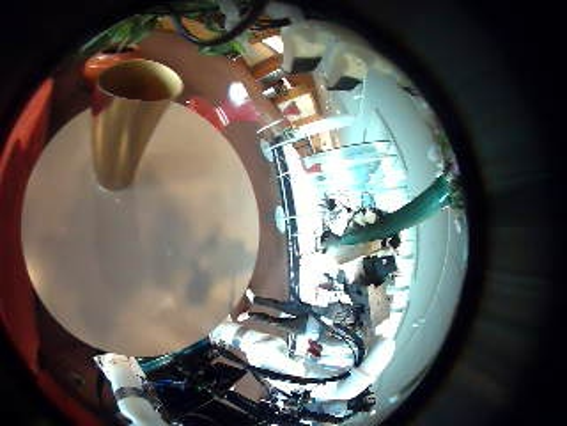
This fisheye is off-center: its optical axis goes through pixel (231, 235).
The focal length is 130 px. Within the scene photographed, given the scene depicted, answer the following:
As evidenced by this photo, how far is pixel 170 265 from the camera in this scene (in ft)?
1.144

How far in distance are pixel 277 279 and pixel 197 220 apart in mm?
2588

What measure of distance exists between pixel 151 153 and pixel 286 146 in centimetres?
397.3

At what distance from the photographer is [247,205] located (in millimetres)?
634

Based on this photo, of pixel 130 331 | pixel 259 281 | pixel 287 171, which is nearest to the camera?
pixel 130 331

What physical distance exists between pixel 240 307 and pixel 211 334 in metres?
1.339

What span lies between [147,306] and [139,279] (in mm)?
76

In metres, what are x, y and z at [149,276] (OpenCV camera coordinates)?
(-0.209, 0.103, 0.301)

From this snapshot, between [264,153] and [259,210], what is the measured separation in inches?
60.77

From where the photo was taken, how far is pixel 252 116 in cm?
94.9

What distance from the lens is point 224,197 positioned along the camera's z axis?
524 mm

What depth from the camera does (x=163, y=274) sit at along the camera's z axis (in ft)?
1.086

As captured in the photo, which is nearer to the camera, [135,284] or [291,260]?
[135,284]

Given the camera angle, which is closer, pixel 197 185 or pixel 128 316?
pixel 128 316

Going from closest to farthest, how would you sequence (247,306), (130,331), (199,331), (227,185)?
(130,331) < (199,331) < (227,185) < (247,306)

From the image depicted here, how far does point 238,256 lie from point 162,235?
0.325 metres

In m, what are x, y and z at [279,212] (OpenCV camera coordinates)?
(1.080, -0.539, 2.858)

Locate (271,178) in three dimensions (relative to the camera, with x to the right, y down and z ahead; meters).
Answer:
(0.960, -1.354, 2.887)

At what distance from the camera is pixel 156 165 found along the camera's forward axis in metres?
0.328

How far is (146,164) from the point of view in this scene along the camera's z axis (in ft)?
0.999

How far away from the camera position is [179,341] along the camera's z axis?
32.8 cm

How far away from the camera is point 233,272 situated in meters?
0.527

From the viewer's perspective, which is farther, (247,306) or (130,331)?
(247,306)
